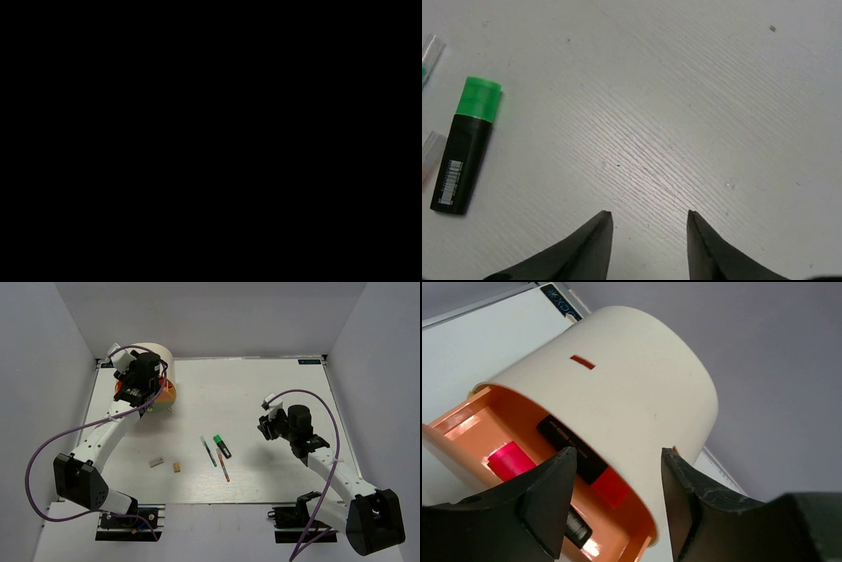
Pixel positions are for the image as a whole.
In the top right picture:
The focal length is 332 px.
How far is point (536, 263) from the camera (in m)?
0.088
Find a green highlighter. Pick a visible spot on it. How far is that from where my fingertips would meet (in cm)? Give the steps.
Where the fingertips would meet: at (649, 219), depth: about 14.9 cm
Green highlighter: at (464, 149), depth: about 24.4 cm
Ahead = object depth - fingertip depth = 24.4 - 14.9 = 9.5 cm
Right of the fingertips: about -14.1 cm
Down from the fingertips: about -4.1 cm
Distance = sqrt(ahead^2 + right^2 + down^2) = sqrt(9.5^2 + (-14.1)^2 + (-4.1)^2) = 17.5 cm
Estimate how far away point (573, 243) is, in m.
0.105
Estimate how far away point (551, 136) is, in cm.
26.7
